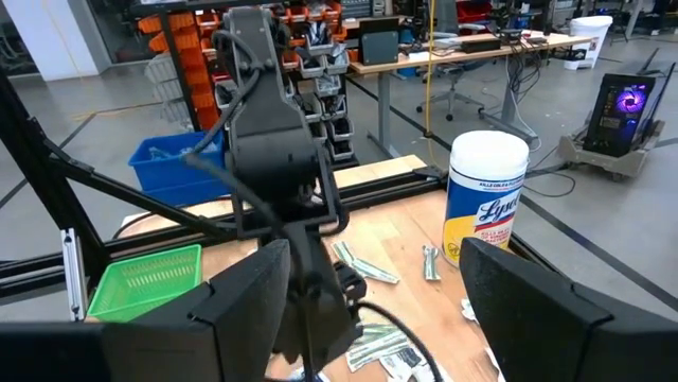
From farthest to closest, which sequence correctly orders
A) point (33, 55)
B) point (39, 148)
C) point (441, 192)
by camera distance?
point (33, 55), point (441, 192), point (39, 148)

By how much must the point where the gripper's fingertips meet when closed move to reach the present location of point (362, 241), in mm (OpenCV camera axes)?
(31, 73, 549)

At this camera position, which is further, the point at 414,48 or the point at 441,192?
the point at 414,48

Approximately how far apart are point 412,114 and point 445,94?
18.22 inches

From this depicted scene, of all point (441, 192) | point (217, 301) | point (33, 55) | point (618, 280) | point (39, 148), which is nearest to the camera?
point (217, 301)

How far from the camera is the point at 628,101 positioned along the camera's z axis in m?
1.970

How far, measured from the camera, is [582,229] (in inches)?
71.74

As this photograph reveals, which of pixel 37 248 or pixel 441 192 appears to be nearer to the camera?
pixel 441 192

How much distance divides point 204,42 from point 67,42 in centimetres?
425.0

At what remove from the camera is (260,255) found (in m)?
0.091

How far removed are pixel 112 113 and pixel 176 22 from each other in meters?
2.607

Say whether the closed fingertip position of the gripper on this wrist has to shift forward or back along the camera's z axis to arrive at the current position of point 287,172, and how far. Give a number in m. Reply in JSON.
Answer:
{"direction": "forward", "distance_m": 0.151}

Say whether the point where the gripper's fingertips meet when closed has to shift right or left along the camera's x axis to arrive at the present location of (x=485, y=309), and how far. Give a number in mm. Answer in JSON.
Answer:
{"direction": "right", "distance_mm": 28}

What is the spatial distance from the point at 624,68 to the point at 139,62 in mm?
6440

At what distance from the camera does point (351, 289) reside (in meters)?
0.386

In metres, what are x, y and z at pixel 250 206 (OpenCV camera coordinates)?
(-0.068, 0.010, 0.260)

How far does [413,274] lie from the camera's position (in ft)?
1.890

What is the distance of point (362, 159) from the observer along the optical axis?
8.653 feet

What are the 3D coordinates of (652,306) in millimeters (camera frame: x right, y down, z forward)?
(1280, 464, 1408)

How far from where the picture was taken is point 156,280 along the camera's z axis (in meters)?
0.596

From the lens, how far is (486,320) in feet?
0.296

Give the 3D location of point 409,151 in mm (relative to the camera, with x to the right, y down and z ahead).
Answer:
(544, -331, 2739)

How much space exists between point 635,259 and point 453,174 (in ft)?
5.560

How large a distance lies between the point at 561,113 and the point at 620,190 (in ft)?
4.306

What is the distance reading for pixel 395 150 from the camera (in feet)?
8.849

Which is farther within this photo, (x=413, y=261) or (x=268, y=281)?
(x=413, y=261)

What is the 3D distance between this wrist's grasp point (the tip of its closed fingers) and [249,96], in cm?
22.3
